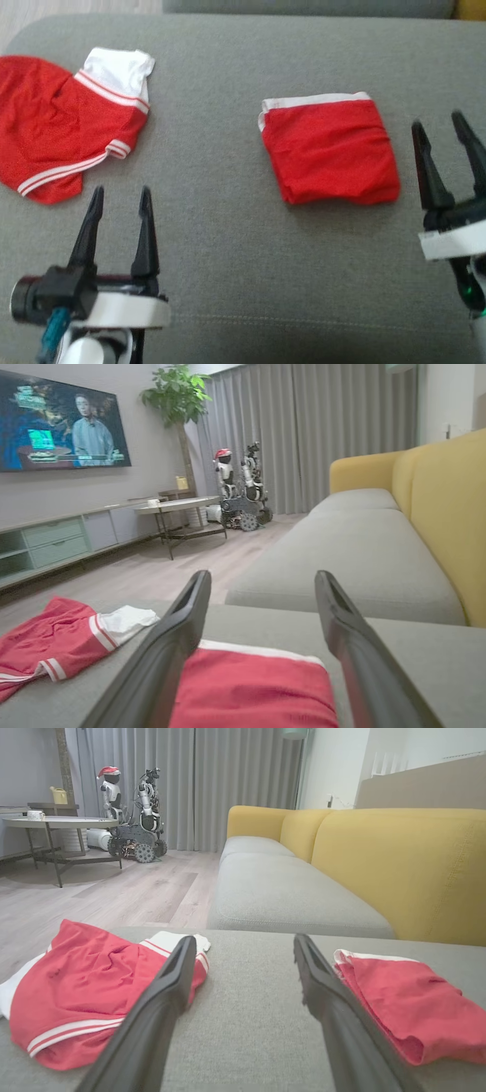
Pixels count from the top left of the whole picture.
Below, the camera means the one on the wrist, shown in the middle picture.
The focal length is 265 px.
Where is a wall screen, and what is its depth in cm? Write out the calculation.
Position in the image: (50, 422)
Edges: (47, 379), (52, 469)
Size in the image = sqrt((52 - 47)^2 + (469 - 379)^2) = 90 px
True size ≈ 72.6 cm
Distance from the camera = focal length * true size / size in the image = 265 * 72.6 / 90 = 213.8 cm
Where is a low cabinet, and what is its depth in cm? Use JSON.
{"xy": [23, 540], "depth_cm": 174.4}
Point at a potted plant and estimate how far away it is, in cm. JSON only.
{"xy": [178, 397], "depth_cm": 310.7}
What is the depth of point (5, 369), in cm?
182.3
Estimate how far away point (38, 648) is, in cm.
41.9
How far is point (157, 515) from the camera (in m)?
2.821
